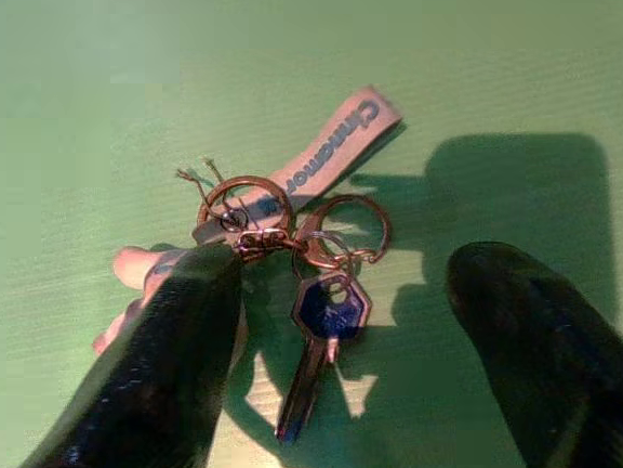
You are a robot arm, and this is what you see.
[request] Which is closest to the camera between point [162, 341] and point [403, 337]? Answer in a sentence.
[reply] Of the two, point [162, 341] and point [403, 337], the one nearest the camera is point [162, 341].
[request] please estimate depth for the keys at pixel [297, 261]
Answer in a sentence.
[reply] The distance between the camera and the keys at pixel [297, 261] comes out to 12.1 centimeters.
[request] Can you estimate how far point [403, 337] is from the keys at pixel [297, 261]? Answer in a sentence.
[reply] The Euclidean distance from the keys at pixel [297, 261] to point [403, 337] measures 3.5 centimeters.
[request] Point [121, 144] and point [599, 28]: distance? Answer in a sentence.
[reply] A string stretched from point [121, 144] to point [599, 28] would measure 14.1 centimeters.
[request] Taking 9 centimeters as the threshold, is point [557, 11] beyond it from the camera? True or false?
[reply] true
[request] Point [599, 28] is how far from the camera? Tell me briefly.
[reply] Point [599, 28] is at a depth of 11.8 centimeters.
